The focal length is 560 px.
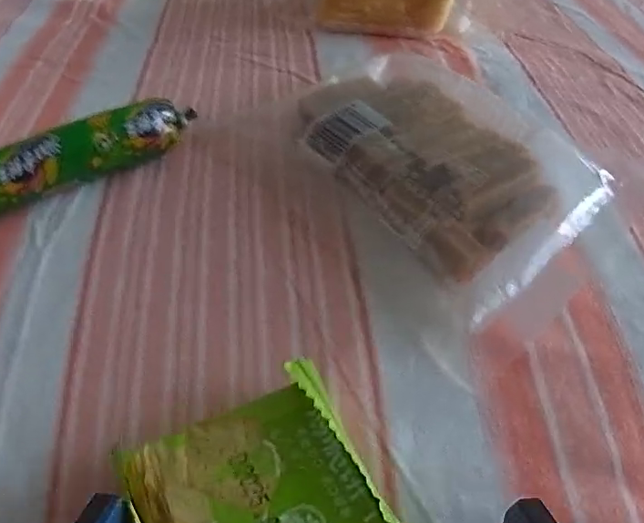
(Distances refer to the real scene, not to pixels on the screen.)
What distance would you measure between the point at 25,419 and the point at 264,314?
0.235 feet

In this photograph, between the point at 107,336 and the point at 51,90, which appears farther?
the point at 51,90

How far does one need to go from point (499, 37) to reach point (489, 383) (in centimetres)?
23.5

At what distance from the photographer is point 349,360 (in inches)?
5.74

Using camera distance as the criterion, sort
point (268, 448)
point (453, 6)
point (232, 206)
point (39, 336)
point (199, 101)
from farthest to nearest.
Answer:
point (453, 6) → point (199, 101) → point (232, 206) → point (39, 336) → point (268, 448)

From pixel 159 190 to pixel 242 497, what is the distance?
117mm

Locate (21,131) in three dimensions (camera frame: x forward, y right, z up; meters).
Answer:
(0.217, -0.130, 0.061)

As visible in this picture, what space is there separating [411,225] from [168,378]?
0.083 meters

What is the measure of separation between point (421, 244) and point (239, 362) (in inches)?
2.52

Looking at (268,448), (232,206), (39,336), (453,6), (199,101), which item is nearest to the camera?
(268,448)

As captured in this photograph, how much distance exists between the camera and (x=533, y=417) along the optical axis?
136 mm

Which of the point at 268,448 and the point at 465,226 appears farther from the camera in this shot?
the point at 465,226

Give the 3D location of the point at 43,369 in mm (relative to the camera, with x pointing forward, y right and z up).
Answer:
(138, -76, -27)

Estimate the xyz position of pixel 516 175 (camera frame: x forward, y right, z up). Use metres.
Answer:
(0.172, 0.062, 0.029)

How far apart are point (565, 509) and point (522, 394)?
0.034 metres

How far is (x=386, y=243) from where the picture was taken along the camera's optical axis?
176mm

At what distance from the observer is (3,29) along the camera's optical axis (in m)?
0.303

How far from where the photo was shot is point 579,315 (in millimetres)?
161

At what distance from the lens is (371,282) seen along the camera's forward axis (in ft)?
0.541

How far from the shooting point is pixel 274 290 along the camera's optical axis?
0.528ft

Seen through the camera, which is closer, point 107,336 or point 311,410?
point 311,410

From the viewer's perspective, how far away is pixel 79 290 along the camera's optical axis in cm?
15.8

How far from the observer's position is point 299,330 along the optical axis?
0.151 metres
